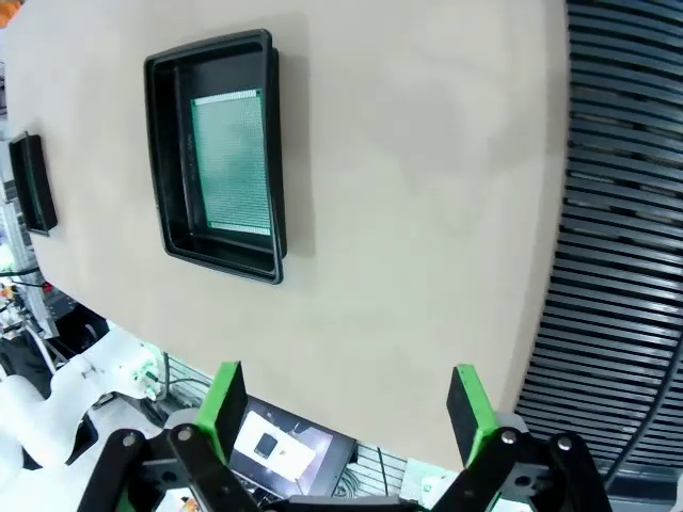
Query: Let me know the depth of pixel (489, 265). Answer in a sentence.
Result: Pixel (489, 265) sits 24.2 centimetres from the camera.
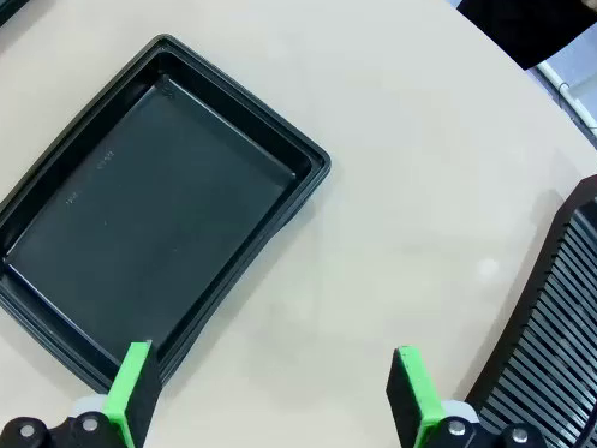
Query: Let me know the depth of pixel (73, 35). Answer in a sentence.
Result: Pixel (73, 35) sits 26.3 centimetres from the camera.
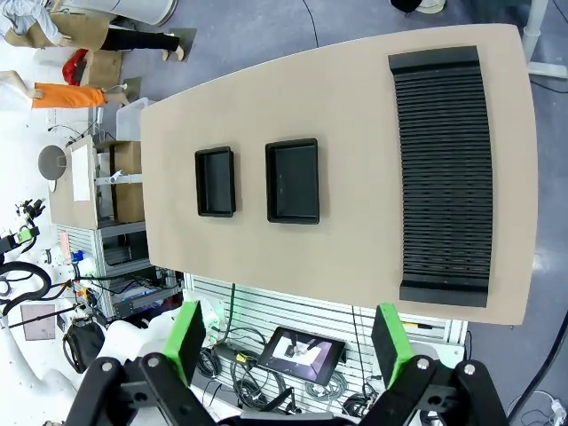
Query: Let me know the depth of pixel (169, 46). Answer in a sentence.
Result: Pixel (169, 46) sits 204.6 centimetres from the camera.
